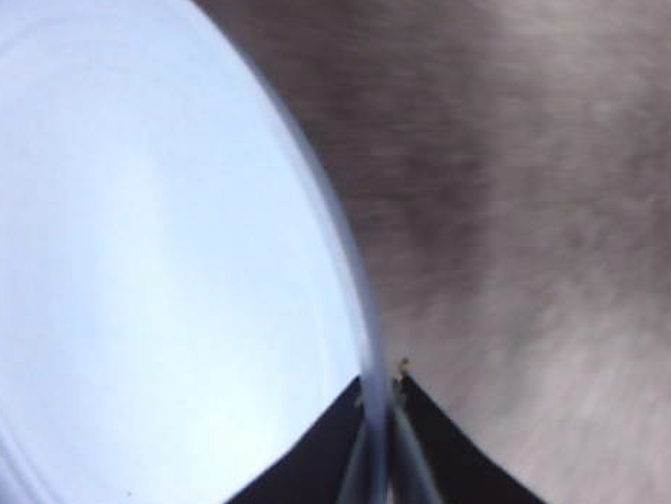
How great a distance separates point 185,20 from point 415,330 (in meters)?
0.092

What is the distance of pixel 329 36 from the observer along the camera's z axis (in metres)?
0.168

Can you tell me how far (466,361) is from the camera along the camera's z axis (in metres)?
0.163

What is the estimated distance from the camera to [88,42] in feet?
0.532

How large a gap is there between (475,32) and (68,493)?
0.178 m

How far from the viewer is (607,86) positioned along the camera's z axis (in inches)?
5.38

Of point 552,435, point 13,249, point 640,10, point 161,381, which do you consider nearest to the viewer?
point 640,10

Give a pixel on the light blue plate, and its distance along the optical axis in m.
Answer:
(126,254), 0.178 m

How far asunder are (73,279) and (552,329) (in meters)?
0.133

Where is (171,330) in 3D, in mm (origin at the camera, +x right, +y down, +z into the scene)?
(-44, 21, 175)

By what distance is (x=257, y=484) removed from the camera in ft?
0.286

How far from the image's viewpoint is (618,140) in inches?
5.40

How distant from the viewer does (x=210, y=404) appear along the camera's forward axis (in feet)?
0.564

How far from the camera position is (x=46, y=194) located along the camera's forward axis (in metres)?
0.189

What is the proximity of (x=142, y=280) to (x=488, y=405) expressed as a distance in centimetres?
9.7

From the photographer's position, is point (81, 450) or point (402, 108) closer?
point (402, 108)

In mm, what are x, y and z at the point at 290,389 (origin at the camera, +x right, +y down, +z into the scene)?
(-11, 33, 156)

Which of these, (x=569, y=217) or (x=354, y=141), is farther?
(x=354, y=141)
